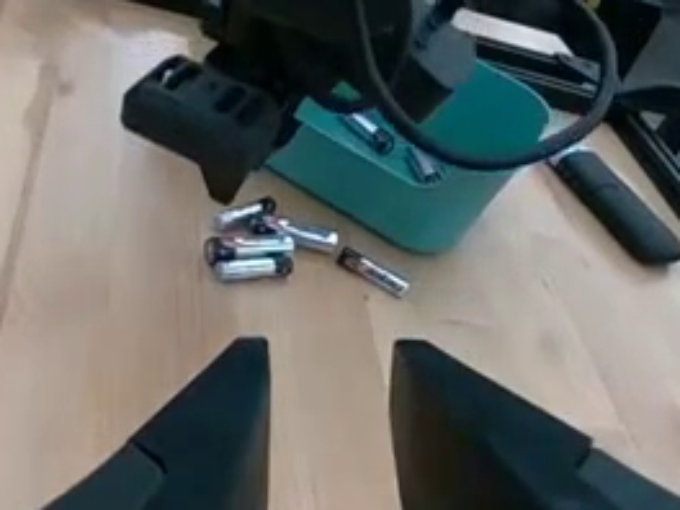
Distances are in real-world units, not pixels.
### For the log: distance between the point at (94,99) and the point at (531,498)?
About 19.5 in

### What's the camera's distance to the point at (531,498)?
About 2.7 in

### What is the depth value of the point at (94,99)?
About 20.3 in

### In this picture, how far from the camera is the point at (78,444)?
About 13.0 in

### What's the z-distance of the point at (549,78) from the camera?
About 30.6 in

